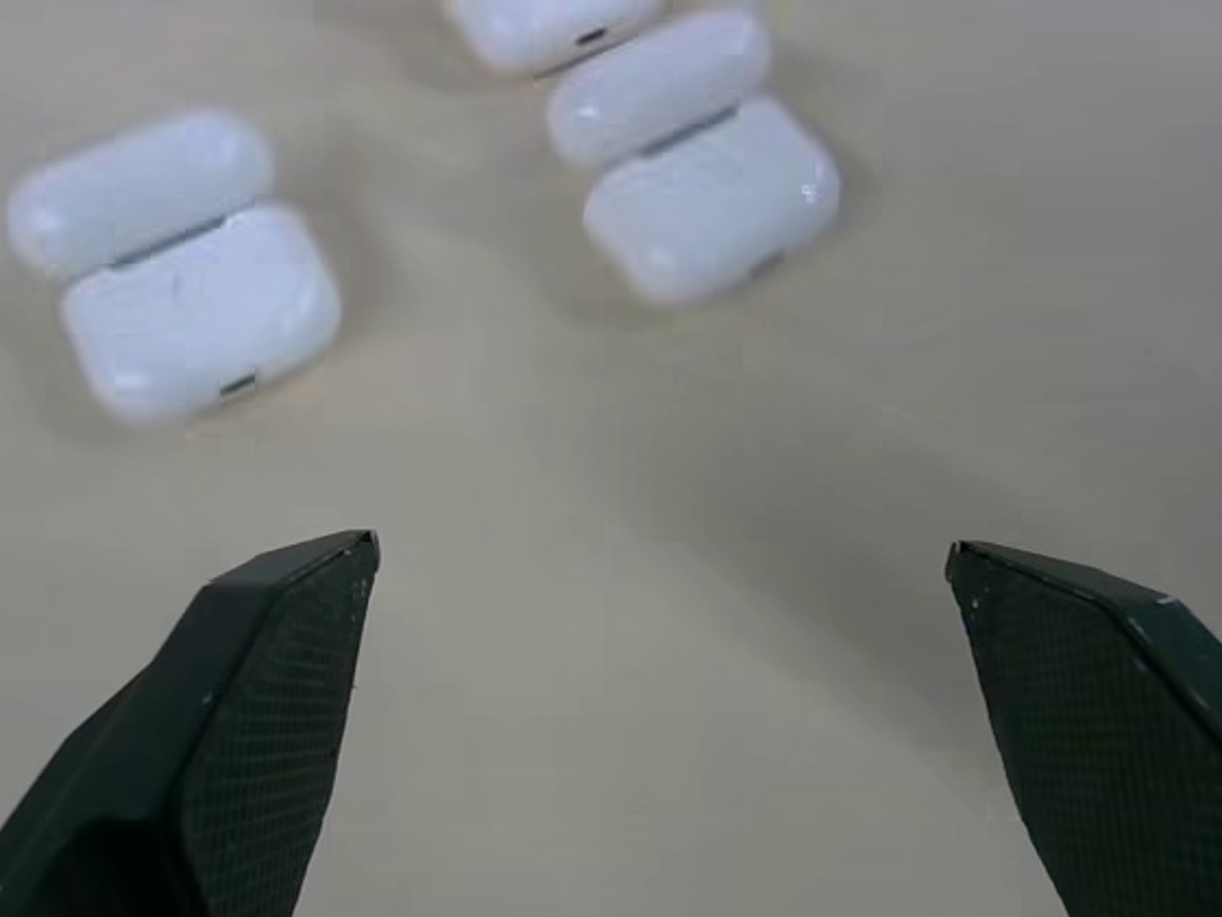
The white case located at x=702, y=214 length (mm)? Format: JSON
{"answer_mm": 52}
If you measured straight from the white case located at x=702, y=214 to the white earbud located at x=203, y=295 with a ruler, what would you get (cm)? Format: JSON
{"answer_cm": 10.4}
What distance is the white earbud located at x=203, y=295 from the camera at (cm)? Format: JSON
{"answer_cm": 17.5}
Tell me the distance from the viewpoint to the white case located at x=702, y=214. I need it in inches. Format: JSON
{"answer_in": 7.0}
